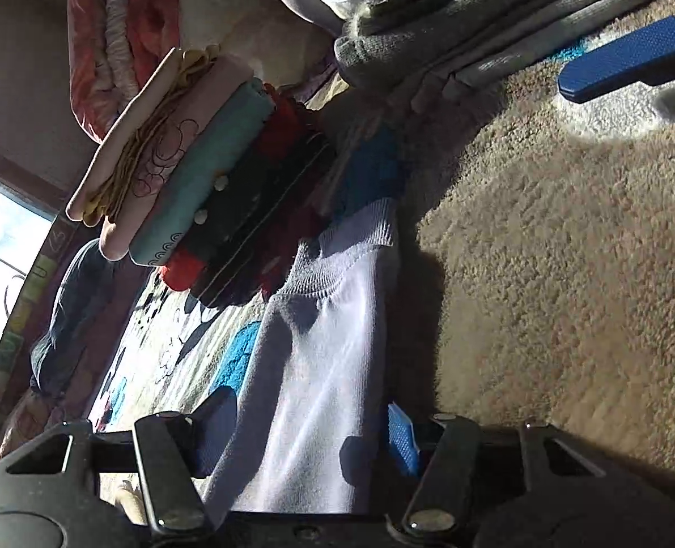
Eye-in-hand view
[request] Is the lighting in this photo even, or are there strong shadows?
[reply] Strong shadows from bright sunlight
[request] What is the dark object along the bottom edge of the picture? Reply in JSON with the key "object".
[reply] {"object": "gripper"}
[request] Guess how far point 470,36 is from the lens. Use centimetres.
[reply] 17.3
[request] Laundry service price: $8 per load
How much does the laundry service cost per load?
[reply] $8
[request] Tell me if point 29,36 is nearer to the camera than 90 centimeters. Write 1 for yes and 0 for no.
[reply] 0
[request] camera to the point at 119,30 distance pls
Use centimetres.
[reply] 64.1
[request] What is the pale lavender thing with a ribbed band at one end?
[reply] A piece of knitted clothing
